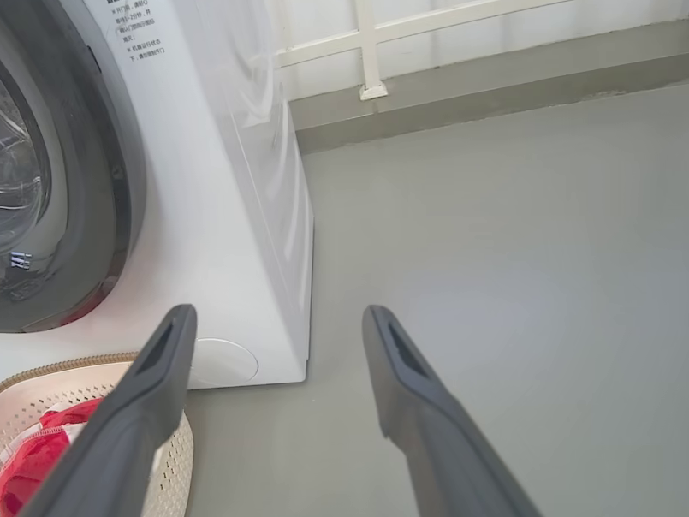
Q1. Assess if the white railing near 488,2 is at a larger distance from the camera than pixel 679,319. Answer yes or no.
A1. yes

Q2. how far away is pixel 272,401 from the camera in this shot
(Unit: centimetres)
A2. 54.4

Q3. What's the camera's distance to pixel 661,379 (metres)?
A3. 0.506

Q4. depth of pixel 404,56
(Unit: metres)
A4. 1.156

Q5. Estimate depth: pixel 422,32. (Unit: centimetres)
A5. 105.0

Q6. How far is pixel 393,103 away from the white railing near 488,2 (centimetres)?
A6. 31.8

